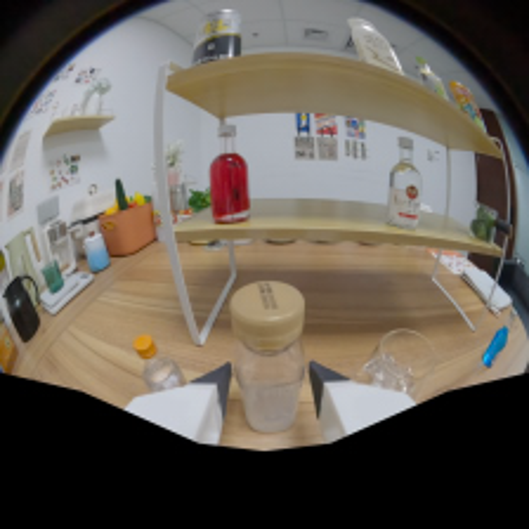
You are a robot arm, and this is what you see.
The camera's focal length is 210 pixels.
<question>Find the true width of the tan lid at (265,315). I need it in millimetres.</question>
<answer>32 mm</answer>
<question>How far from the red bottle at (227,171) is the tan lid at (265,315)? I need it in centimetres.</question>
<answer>14.1 cm</answer>
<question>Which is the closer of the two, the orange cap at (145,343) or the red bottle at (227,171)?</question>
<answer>The orange cap</answer>
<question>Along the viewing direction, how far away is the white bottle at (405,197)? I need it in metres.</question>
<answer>0.159 m</answer>
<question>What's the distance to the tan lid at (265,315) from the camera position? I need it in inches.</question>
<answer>3.5 in</answer>
